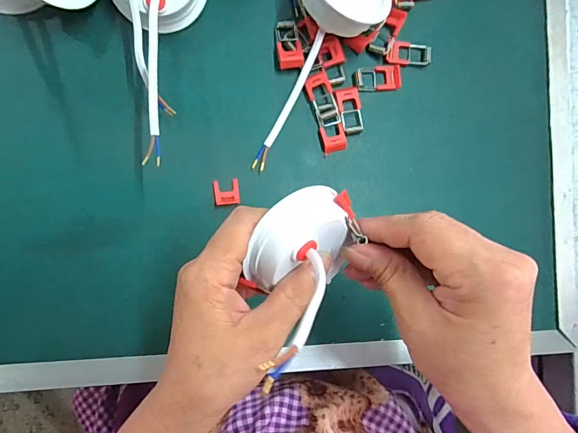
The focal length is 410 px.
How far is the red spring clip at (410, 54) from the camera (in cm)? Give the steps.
Edges: (386, 50), (431, 59)
Real span ~ 3.6 cm
Apparent span = sqrt((431 - 386)**2 + (59 - 50)**2) = 46 px
Depth = focal length * real span / apparent span = 410 * 3.6 / 46 = 32.1 cm
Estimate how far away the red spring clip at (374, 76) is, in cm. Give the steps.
Edges: (353, 80), (401, 78)
Real span ~ 3.8 cm
Apparent span = sqrt((401 - 353)**2 + (80 - 78)**2) = 48 px
Depth = focal length * real span / apparent span = 410 * 3.8 / 48 = 32.5 cm
